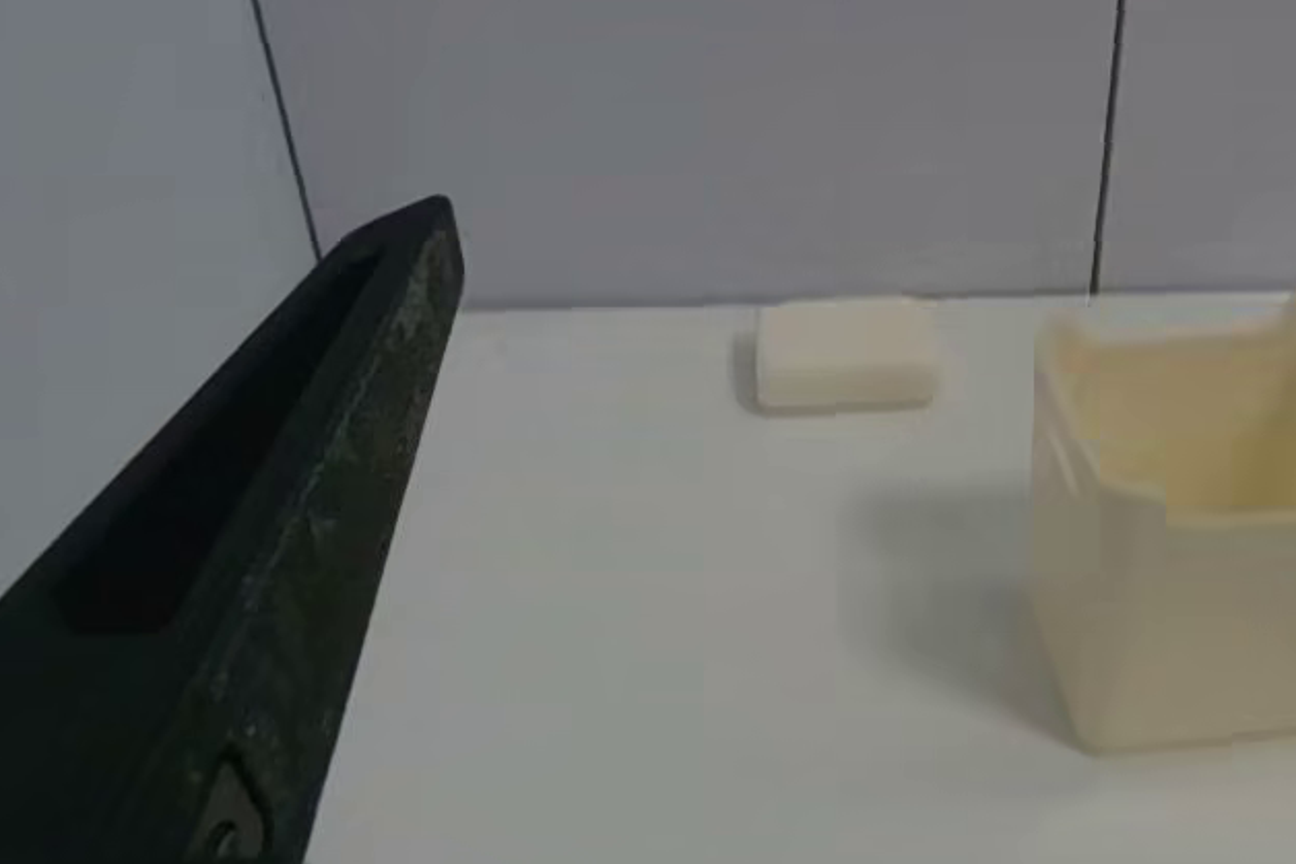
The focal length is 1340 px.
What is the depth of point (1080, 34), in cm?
63.1
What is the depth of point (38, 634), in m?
0.072
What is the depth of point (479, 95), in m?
0.647
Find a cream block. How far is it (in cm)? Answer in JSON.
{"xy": [847, 351], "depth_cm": 61.3}
